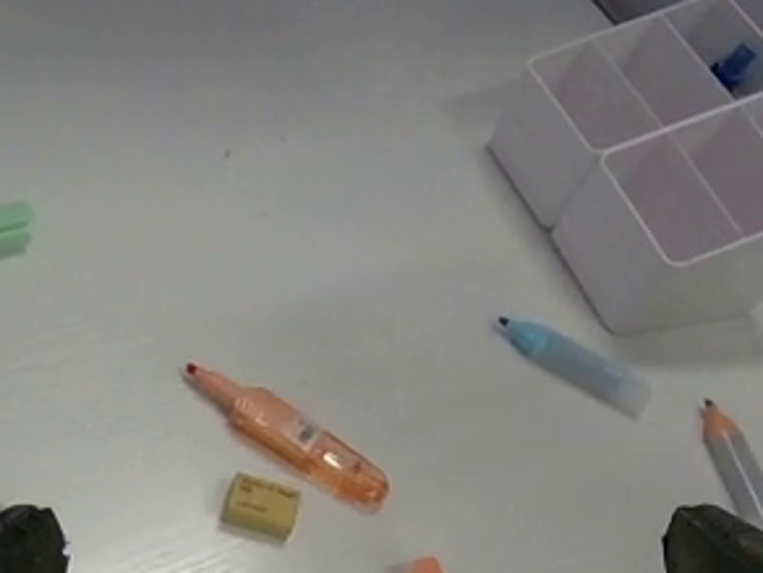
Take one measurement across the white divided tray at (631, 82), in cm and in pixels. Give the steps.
True size: about 19.4 cm
Opposite edges: (504, 166), (745, 19)
Apparent size = sqrt((745 - 504)^2 + (166 - 19)^2) = 282 px
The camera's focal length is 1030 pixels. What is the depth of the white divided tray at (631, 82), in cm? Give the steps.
Depth = focal length * true size / apparent size = 1030 * 19.4 / 282 = 70.9 cm
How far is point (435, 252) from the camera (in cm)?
64.0
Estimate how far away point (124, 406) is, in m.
0.49
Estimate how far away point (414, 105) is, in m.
0.73
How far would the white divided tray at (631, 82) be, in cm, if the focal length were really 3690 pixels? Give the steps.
Depth = focal length * true size / apparent size = 3690 * 19.4 / 282 = 253.9 cm
